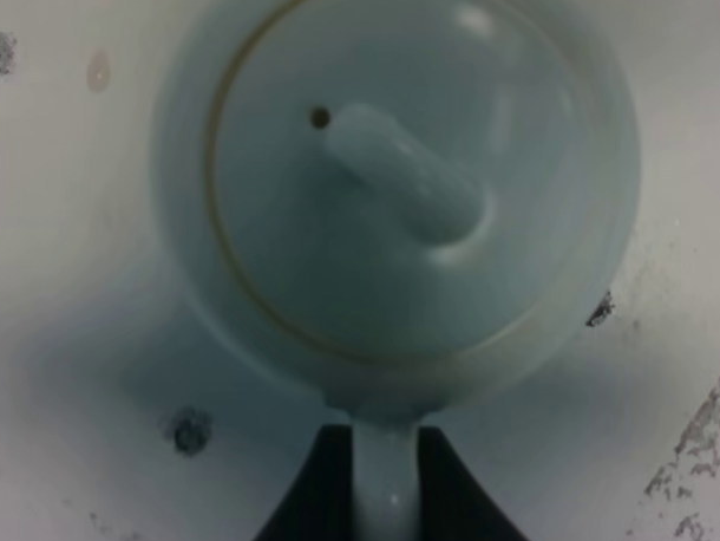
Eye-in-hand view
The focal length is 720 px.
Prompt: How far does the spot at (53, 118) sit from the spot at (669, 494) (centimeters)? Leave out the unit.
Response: 15.7

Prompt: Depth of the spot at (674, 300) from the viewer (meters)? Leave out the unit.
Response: 0.157

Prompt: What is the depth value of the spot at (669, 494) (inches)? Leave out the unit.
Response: 6.4

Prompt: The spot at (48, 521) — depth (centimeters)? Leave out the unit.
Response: 16.4

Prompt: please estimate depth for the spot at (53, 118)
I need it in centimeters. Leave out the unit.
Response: 15.3

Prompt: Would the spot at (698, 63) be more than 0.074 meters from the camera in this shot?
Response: Yep

